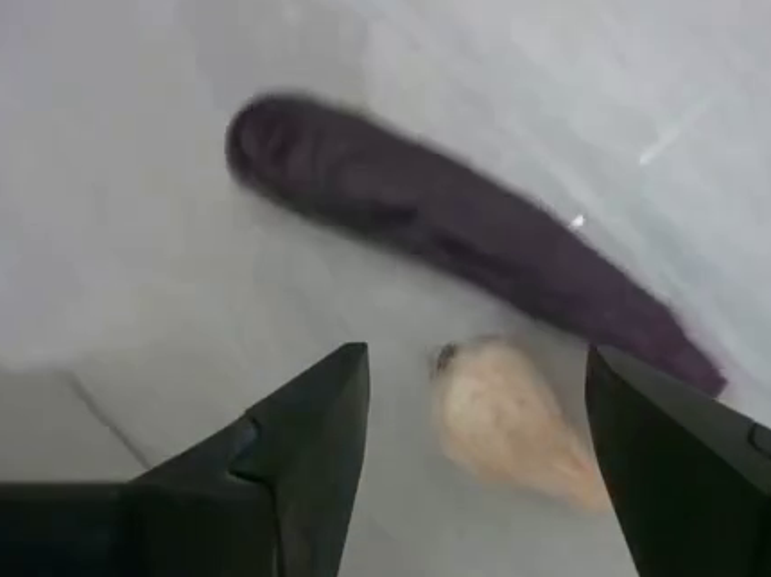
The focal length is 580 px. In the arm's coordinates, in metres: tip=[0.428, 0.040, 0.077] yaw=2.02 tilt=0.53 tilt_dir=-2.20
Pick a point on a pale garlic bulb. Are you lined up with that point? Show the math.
Pale garlic bulb: at (508, 423)
Where the gripper would land: (518, 352)
Gap right in the image ≈ -0.002 m
Gap up in the image ≈ -0.019 m
Image right, in the arm's axes = (cos(yaw), sin(yaw)) = (cos(2.02), sin(2.02)) = (-0.434, 0.901)
Image up, in the arm's axes = (-sin(yaw), cos(yaw)) = (-0.901, -0.434)
Move = gap right · image right + gap up · image up = -0.002 · (-0.434, 0.901) + (-0.019) · (-0.901, -0.434) = (0.018, 0.006) m
Goal = tip + move = (0.428, 0.040) + (0.018, 0.006) = (0.446, 0.046) m
Distance to move = √(0.018² + 0.006²) = 0.019 m
Lined up (within 0.02 m)? 0.019 < 0.02, so yes
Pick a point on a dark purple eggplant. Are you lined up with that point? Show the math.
Dark purple eggplant: at (461, 235)
Where the gripper would land: (518, 352)
Gap right in the image ≈ -0.015 m
Gap up in the image ≈ 0.033 m
Image right, in the arm's axes = (cos(yaw), sin(yaw)) = (cos(2.02), sin(2.02)) = (-0.434, 0.901)
Image up, in the arm's axes = (-sin(yaw), cos(yaw)) = (-0.901, -0.434)
Move = gap right · image right + gap up · image up = -0.015 · (-0.434, 0.901) + 0.033 · (-0.901, -0.434) = (-0.023, -0.028) m
Goal = tip + move = (0.428, 0.040) + (-0.023, -0.028) = (0.405, 0.012) m
Distance to move = √((-0.023)² + (-0.028)²) = 0.036 m
Lined up (within 0.02 m)? 0.036 ≥ 0.02, so no
